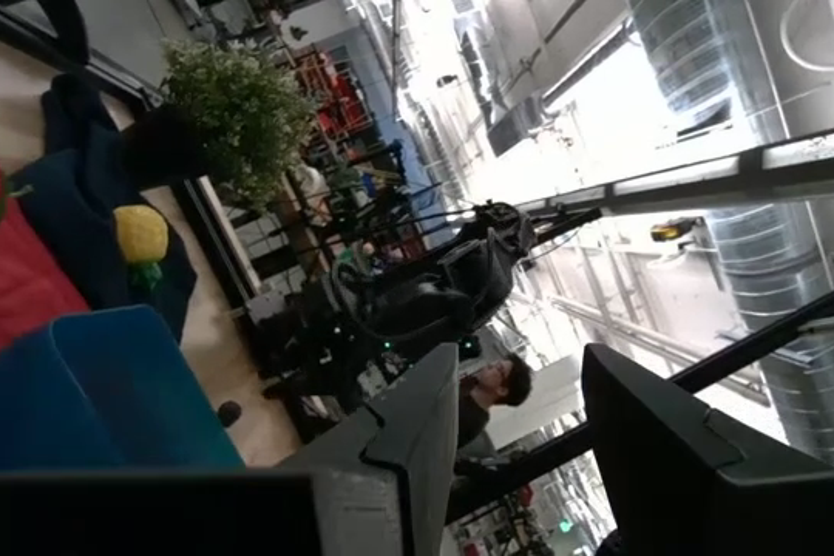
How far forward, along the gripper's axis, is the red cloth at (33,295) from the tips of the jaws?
Around 22.1 centimetres to go.
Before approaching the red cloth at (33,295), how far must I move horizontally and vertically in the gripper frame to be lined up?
Move the gripper 32.3 centimetres left and 7.0 centimetres down.
